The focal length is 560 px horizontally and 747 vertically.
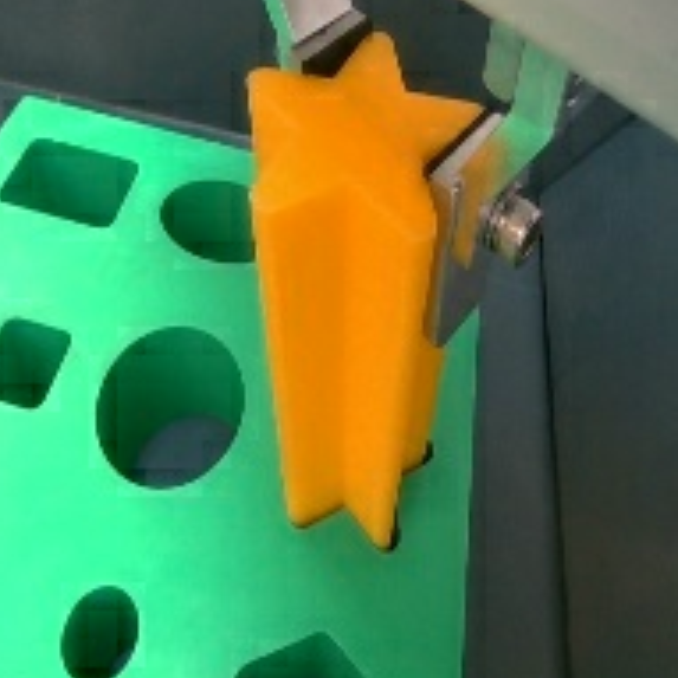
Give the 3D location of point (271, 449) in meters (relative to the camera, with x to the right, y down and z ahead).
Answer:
(-0.022, 0.028, 0.186)

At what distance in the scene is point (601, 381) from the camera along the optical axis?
254mm

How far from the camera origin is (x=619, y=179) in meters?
0.298

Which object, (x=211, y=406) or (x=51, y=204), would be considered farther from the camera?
(x=51, y=204)

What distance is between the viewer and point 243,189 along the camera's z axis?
0.845 feet

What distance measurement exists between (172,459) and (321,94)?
0.139 m

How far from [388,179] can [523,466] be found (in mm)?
173

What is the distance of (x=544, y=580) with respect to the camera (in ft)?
0.748

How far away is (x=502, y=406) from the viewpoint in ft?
0.871

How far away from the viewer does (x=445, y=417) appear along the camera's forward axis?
0.197m

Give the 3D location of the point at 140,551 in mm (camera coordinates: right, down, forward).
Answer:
(-59, 48, 166)

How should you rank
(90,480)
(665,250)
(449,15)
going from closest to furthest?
(90,480) < (665,250) < (449,15)

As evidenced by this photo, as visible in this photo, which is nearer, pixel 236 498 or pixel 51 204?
pixel 236 498

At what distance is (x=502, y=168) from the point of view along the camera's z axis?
109 millimetres

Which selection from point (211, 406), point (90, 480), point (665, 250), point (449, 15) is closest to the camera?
point (90, 480)

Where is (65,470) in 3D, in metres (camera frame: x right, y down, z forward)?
(-0.085, 0.031, 0.175)

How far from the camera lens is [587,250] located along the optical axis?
293mm

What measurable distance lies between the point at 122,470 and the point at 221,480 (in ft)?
0.196

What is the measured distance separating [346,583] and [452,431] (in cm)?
5.7

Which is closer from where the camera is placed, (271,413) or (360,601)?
(360,601)

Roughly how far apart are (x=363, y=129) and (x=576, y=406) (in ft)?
0.603

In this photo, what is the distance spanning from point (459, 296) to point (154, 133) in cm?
19.9

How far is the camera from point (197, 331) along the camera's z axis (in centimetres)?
21.0
